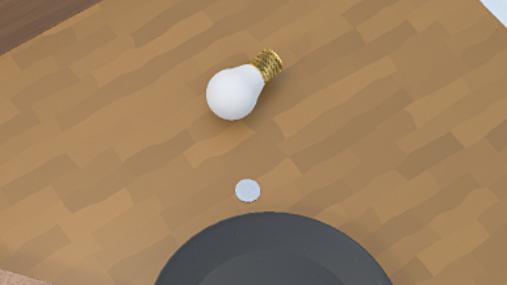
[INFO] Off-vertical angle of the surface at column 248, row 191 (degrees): 90
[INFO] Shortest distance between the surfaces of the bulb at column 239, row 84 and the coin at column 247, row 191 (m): 0.056
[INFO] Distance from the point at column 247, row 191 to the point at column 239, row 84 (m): 0.095
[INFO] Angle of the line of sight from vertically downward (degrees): 28
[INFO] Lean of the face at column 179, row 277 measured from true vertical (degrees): 70
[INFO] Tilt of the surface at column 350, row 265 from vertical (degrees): 71
